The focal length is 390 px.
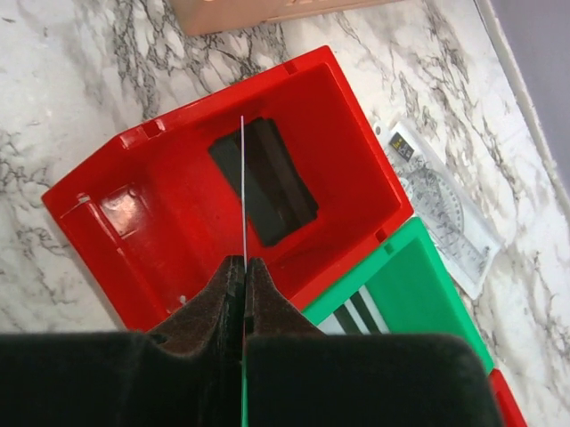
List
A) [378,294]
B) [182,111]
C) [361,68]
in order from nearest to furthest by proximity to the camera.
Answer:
[182,111]
[378,294]
[361,68]

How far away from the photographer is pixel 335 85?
235mm

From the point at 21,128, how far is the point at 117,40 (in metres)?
0.085

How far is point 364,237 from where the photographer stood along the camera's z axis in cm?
23.2

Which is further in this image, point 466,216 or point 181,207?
point 466,216

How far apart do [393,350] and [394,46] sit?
0.400 metres

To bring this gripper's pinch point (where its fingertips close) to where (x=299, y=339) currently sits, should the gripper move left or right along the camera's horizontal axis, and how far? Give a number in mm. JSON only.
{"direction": "right", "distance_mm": 16}

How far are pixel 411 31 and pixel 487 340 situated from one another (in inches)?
12.41

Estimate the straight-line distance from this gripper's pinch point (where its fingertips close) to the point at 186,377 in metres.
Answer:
0.103

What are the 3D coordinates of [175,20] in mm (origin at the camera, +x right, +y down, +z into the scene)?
(-79, -139, 273)

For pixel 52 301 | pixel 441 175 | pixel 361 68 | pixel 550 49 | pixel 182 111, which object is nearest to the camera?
pixel 182 111

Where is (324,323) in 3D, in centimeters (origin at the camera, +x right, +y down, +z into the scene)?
(3.0, 8.3, 29.5)

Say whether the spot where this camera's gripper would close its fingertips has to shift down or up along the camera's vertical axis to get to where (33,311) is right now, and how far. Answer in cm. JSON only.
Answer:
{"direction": "down", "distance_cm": 3.6}

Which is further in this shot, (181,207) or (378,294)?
(378,294)

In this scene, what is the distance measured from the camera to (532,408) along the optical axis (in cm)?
40.6

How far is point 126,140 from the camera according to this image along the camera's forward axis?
0.171m

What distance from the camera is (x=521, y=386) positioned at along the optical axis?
15.86 inches

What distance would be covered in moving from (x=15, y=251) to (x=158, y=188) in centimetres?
9.0

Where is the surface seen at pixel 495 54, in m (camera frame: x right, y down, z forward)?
(0.244, -0.184, 0.461)

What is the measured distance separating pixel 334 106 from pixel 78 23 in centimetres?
17.3

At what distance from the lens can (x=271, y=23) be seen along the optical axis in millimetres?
313

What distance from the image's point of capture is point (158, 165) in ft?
0.818

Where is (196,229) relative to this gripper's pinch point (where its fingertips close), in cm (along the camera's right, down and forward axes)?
(-4.5, -0.9, 11.0)

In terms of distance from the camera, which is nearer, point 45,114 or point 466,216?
point 45,114

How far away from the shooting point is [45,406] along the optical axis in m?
0.029

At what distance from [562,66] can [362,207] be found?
0.360 m

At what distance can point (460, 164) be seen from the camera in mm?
403
